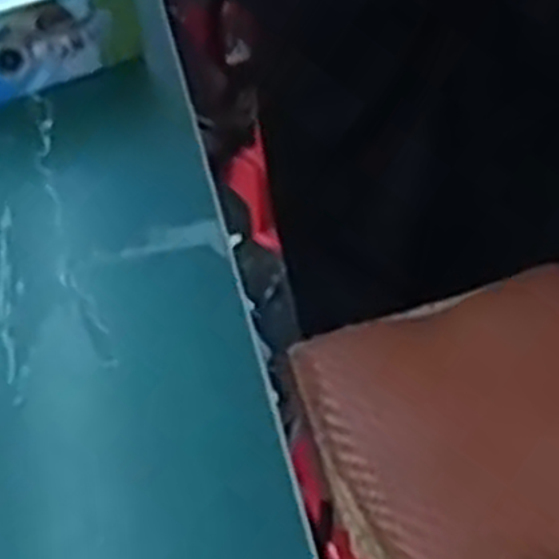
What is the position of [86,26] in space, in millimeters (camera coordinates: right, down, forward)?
(-144, -189, 785)

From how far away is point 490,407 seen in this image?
865 mm

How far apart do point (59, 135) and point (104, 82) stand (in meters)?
0.072

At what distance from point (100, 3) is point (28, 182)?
16.0 cm

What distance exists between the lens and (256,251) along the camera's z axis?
5.663ft

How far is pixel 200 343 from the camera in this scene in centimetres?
58.9

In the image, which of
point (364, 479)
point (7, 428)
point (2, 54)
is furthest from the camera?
point (364, 479)

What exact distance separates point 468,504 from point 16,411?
1.273ft

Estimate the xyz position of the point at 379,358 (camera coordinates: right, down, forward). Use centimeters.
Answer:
(8.6, 6.7, 90.7)

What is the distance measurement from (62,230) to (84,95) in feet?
0.539

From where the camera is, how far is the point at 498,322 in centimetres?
91.3

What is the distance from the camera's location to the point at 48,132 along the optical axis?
0.758 metres

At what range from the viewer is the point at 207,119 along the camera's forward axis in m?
1.755

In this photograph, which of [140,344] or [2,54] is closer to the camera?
[140,344]

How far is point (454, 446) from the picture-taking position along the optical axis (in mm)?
848

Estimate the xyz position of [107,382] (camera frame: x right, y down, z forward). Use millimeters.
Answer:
(-91, 54, 572)

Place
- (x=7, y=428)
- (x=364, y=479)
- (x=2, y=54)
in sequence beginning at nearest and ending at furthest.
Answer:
(x=7, y=428)
(x=2, y=54)
(x=364, y=479)

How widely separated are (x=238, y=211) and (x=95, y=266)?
1157 millimetres

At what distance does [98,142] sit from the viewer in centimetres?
74.8

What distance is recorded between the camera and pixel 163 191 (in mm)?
693

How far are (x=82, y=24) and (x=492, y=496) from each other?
1.551ft
